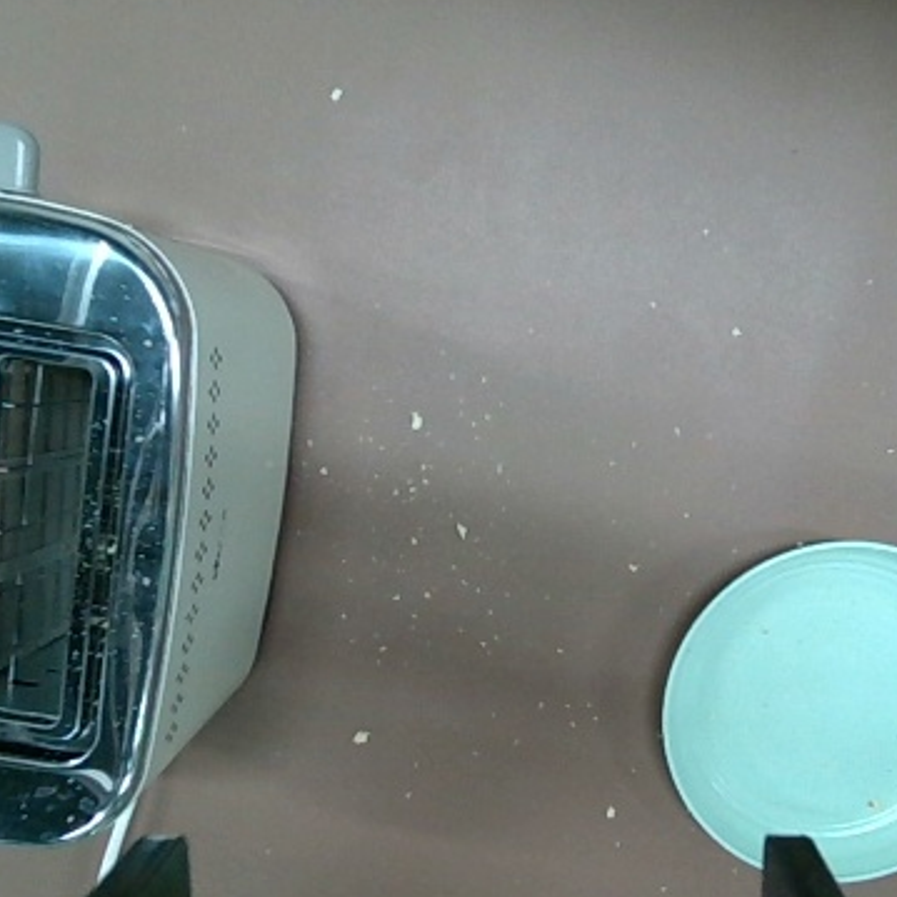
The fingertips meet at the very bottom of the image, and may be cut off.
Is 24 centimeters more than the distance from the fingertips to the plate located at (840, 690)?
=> No
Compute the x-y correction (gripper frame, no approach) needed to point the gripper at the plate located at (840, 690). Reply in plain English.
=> Move the gripper 18.1 centimeters to the right and 8.6 centimeters down.
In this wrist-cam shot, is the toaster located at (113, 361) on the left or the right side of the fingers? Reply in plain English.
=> Confirmed: left.
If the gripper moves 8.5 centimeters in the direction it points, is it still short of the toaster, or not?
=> Yes
